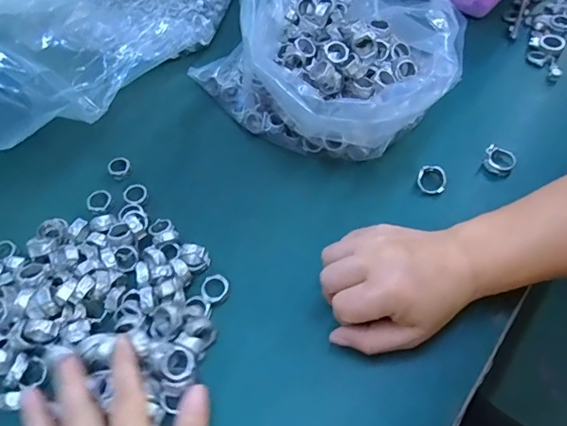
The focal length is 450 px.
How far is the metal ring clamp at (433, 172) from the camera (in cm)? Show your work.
Opposite edges: (415, 180), (447, 180)
True size: about 2.8 cm
Size in the image = 447 - 415 = 32 px
Depth = focal length * true size / size in the image = 450 * 2.8 / 32 = 39.4 cm
